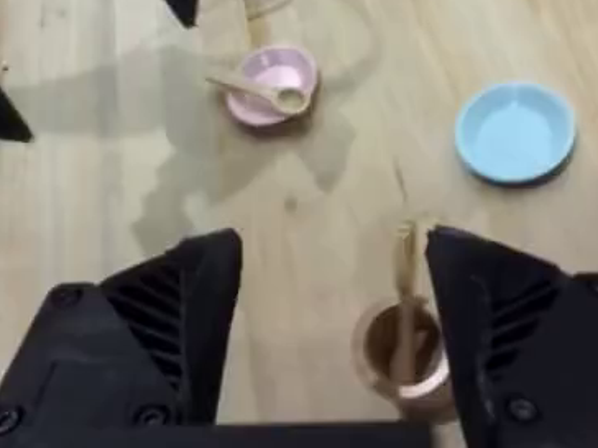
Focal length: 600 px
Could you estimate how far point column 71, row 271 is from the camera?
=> 0.503 meters
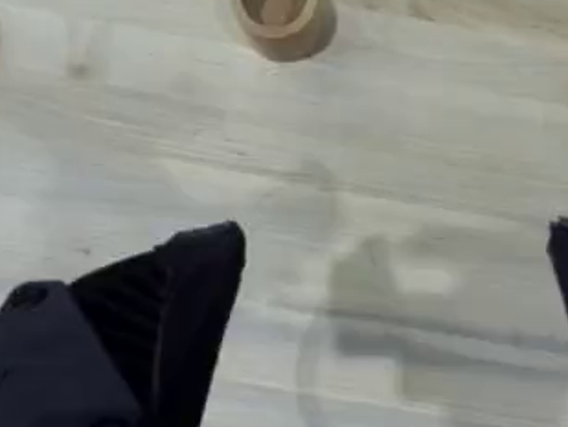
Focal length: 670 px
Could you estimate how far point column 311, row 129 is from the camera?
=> 0.490 meters
